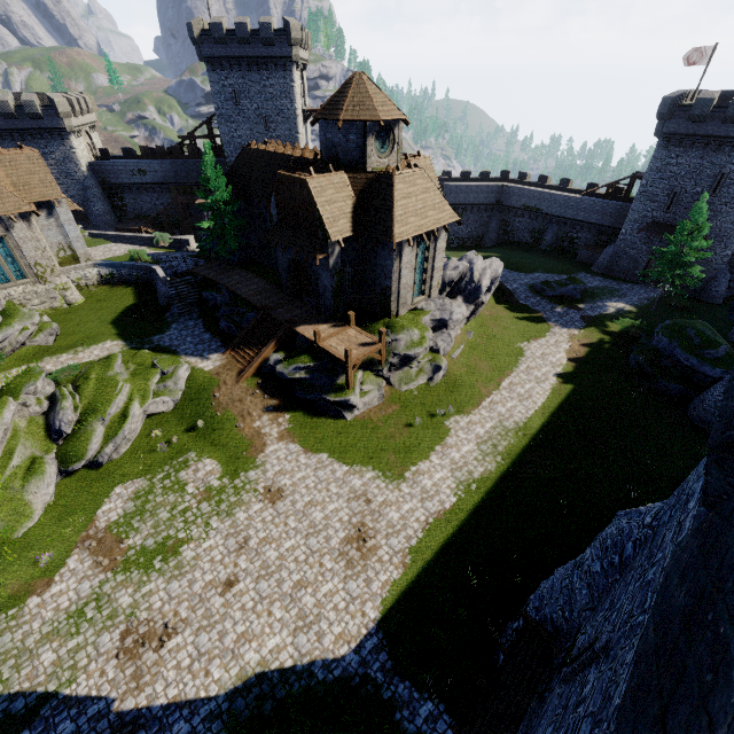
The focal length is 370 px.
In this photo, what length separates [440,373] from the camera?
2659cm

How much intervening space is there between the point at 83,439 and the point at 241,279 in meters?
17.0

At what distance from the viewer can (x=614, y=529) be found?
948cm

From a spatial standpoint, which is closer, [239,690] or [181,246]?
[239,690]

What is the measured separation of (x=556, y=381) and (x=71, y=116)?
59.7 meters

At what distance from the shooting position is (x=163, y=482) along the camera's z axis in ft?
67.0

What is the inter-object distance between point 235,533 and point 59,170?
175 feet

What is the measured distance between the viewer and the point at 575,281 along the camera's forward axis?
124 ft

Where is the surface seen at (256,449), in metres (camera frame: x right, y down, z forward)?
(-6.71, 4.97, 22.25)

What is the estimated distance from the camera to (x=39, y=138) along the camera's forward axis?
43.4m

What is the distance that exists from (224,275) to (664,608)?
35009 mm

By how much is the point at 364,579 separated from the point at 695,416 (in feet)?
79.1

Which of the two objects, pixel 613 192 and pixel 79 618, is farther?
pixel 613 192

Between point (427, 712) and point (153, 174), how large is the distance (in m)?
60.1

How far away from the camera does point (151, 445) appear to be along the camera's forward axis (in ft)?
73.5

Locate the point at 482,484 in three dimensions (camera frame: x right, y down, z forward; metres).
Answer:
(6.41, 6.54, 20.42)

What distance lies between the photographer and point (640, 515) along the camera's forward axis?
29.1ft

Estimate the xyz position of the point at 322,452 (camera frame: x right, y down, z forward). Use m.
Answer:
(-2.66, 5.14, 22.08)

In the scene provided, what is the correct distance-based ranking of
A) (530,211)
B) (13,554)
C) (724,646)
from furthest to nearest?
(530,211)
(13,554)
(724,646)

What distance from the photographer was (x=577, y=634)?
9375mm

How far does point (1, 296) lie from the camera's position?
28.8 meters

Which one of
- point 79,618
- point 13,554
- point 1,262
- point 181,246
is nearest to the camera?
point 79,618

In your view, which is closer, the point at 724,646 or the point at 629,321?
the point at 724,646
